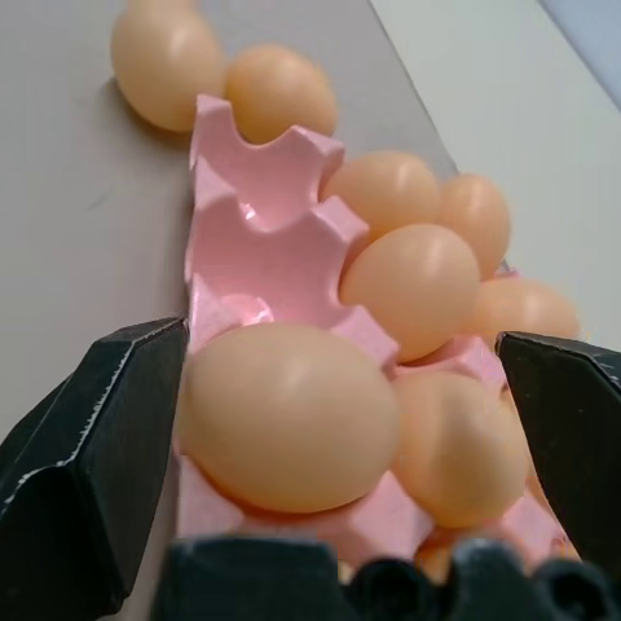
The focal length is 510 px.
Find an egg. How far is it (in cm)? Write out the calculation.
Position in the image: (289, 417)
Opposite edges: (276, 511), (302, 325)
Span in the image = √((302 - 276)² + (511 - 325)²) = 188 px
Physical span ≈ 3.8 cm
Distance = focal length · physical span / span in the image = 510 · 3.8 / 188 = 10.3 cm
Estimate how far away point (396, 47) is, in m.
0.325
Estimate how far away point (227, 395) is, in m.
0.100
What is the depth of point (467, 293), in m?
0.159
